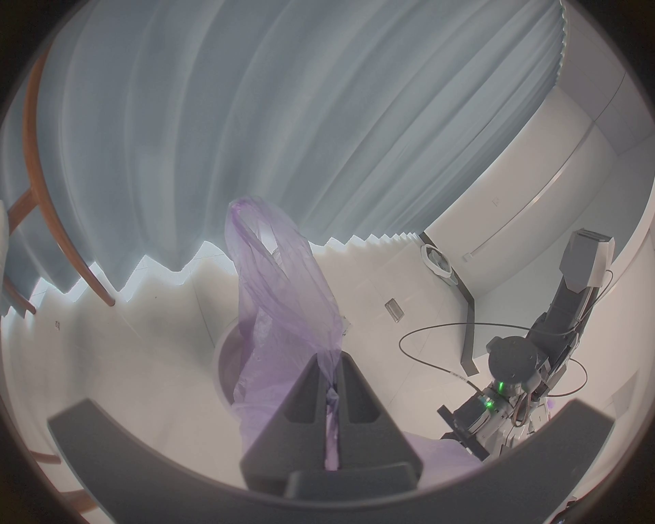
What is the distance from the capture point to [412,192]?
894mm

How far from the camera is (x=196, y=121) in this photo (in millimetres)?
213

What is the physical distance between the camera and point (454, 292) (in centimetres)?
162.3

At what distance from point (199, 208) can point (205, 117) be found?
0.227m

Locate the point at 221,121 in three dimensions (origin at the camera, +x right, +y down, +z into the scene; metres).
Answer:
(-0.198, -0.266, 0.248)

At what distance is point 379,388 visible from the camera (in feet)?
1.928

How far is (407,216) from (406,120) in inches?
33.37

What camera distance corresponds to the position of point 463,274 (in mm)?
1748

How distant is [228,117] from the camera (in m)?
0.256

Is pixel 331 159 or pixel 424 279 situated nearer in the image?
pixel 331 159

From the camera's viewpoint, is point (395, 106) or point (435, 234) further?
point (435, 234)

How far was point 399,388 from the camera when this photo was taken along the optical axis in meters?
0.621

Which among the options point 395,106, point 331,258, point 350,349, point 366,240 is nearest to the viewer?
point 395,106

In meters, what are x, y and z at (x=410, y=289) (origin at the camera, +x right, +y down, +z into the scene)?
(0.581, 0.184, 1.150)

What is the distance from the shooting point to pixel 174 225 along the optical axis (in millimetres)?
339

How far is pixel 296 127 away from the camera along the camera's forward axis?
33.1cm

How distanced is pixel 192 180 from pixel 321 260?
646mm

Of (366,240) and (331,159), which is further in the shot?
(366,240)

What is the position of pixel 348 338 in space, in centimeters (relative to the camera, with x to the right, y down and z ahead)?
(8.9, 30.3, 66.9)

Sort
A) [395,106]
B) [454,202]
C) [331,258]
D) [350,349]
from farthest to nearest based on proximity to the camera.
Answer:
[454,202], [331,258], [350,349], [395,106]

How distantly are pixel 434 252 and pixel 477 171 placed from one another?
95.4 centimetres

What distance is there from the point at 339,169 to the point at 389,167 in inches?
9.41

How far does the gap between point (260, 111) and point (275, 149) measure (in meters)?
0.093
